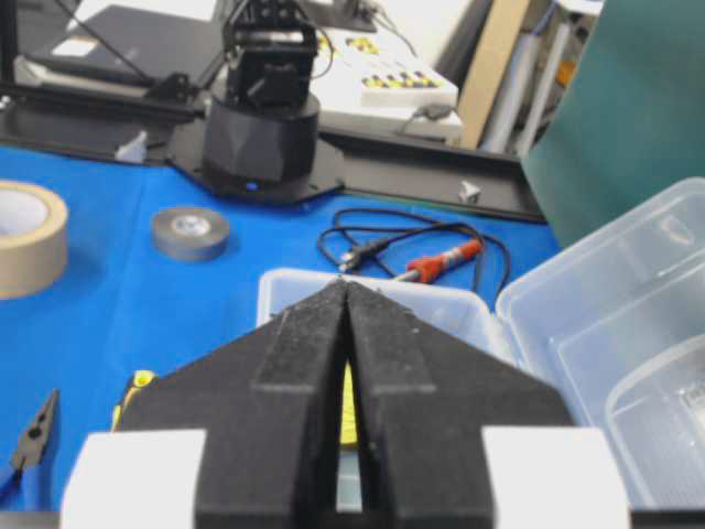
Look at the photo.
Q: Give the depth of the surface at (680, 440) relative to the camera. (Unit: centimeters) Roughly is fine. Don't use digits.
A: Forty-five centimetres
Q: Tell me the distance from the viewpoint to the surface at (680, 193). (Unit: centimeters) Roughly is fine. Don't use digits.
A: Forty-seven centimetres
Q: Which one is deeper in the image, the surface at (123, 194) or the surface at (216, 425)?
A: The surface at (123, 194)
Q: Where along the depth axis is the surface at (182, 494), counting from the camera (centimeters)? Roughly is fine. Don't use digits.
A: Eight centimetres
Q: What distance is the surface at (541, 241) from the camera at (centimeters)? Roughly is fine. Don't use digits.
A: Seventy-six centimetres
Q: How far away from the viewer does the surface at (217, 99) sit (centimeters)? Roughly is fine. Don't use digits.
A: Seventy-three centimetres
